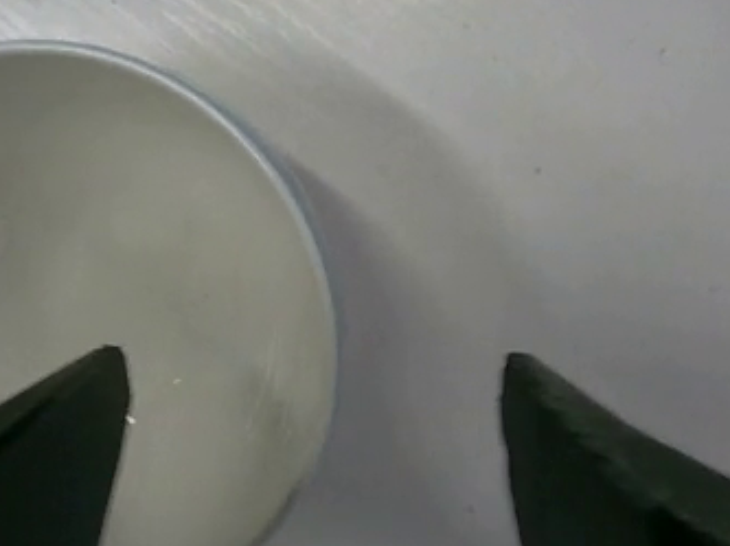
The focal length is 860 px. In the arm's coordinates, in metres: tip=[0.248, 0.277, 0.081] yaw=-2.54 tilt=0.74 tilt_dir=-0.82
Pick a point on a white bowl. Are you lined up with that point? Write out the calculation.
White bowl: pixel (38, 202)
Going straight down, the gripper lands at: (362, 294)
Offset right in the image ≈ -0.086 m
Offset up in the image ≈ 0.024 m
Image right, in the arm's axes = (cos(yaw), sin(yaw)) = (cos(-2.54), sin(-2.54)) = (-0.824, -0.566)
Image up, in the arm's axes = (-sin(yaw), cos(yaw)) = (0.566, -0.824)
Move = offset right × image right + offset up × image up = -0.086 × (-0.824, -0.566) + 0.024 × (0.566, -0.824) = (0.084, 0.029) m
Goal = tip + move = (0.248, 0.277) + (0.084, 0.029) = (0.332, 0.306) m
Distance to move = √(0.084² + 0.029²) = 0.089 m
Lined up (within 0.02 m)? 0.089 ≥ 0.02, so no
